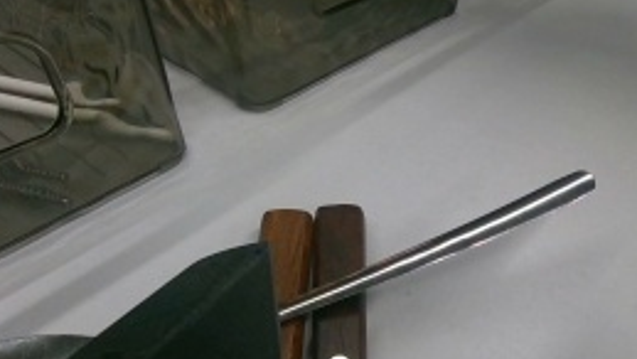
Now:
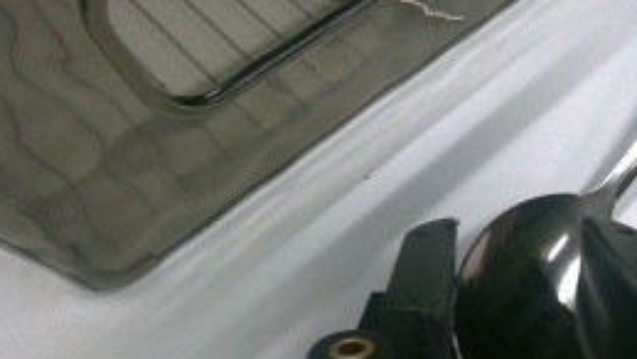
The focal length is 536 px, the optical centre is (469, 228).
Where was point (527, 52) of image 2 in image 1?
[135, 224]
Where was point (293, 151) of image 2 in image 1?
out of view
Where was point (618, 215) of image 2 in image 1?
hidden
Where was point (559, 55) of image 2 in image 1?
[162, 224]
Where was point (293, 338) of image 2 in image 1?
out of view
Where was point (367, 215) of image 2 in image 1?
out of view
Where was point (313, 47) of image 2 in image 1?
out of view
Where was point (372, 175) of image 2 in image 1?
out of view
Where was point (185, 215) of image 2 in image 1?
out of view
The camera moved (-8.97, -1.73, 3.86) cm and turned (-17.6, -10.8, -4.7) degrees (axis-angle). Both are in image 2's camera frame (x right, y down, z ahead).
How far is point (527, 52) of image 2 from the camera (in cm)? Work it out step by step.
In image 1: (135, 224)
Lens distortion: small
Corrected for the turn = (135, 224) rotated by (17.6, 10.8, 4.7) degrees = (256, 39)
Disparity in x = 256 − 527 = -271 px
Pixels from centre = 256 − 469 = -213 px
Depth = (focal length × move right − pixels from centre × move ahead) ÷ disparity = (536 × (-8.97) − (-213) × 3.86) ÷ (-271) = (-4807.92 − (-822.18)) ÷ (-271) = -3985.74 ÷ (-271) = 14.7 cm
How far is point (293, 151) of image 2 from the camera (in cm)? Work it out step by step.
In image 1: out of view, so can't triangulate
Estimated depth ≈ 12.3 cm
